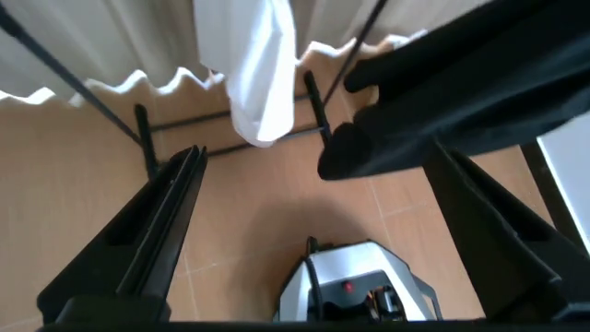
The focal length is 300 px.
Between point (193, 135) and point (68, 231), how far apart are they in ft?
1.880

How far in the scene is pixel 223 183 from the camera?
122.1 centimetres

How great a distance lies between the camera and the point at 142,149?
1187 millimetres

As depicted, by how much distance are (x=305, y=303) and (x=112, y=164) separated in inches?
35.16

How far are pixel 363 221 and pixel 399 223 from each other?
16.4 cm

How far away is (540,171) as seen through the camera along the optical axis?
4.578ft

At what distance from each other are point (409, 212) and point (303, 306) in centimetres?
66.7

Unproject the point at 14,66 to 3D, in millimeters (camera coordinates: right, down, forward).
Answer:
(-918, -327, 961)

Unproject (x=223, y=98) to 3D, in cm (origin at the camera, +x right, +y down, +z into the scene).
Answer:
(-31.3, -30.5, 132.2)

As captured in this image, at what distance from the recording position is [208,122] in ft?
4.216

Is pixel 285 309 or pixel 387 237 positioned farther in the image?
pixel 387 237

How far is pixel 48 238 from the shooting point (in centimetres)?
105.0

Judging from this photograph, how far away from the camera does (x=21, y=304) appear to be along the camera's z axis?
3.258ft

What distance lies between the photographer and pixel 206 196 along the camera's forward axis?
119.5cm

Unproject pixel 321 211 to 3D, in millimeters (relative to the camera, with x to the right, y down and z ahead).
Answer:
(116, 190, 1248)

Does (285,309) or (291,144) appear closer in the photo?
(285,309)

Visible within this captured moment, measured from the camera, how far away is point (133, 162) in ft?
3.826

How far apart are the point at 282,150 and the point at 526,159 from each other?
1.196 meters

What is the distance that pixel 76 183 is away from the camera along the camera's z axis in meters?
1.113

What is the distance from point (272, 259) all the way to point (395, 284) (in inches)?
18.19
